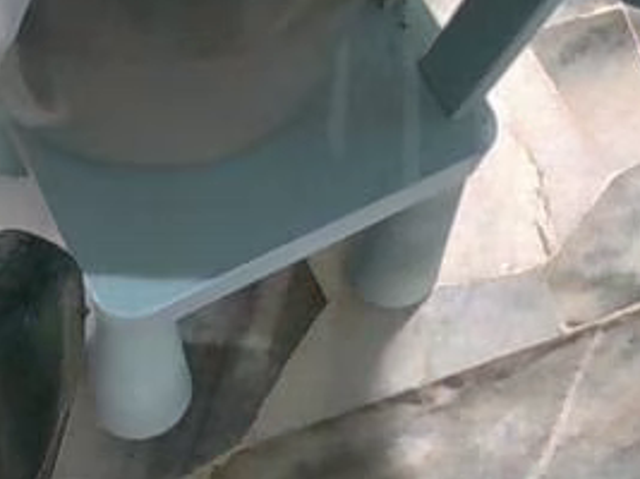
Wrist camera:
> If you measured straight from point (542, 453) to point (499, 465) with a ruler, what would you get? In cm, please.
4.0
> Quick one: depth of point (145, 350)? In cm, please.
64.5
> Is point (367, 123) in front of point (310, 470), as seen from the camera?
yep
